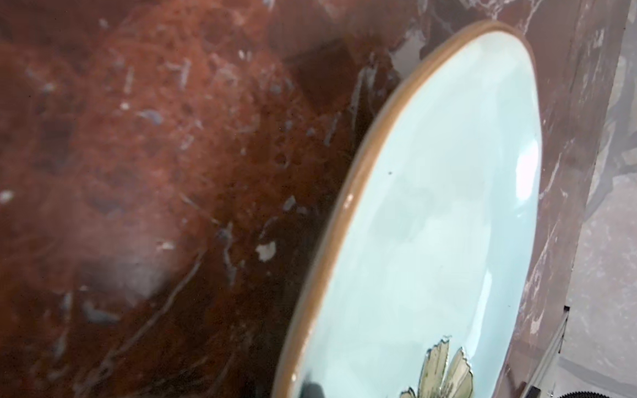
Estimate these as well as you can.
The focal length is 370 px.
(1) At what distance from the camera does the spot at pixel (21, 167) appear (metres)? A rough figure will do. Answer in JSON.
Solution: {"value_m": 0.05}
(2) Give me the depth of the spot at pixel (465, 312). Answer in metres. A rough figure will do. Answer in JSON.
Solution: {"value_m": 0.19}
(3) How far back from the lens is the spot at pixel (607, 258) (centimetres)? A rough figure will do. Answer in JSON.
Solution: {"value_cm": 62}
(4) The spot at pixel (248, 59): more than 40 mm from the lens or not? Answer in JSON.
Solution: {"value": true}
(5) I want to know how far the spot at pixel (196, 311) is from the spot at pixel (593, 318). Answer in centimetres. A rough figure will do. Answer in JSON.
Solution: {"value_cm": 76}
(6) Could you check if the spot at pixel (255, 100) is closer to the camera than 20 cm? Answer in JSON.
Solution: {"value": true}
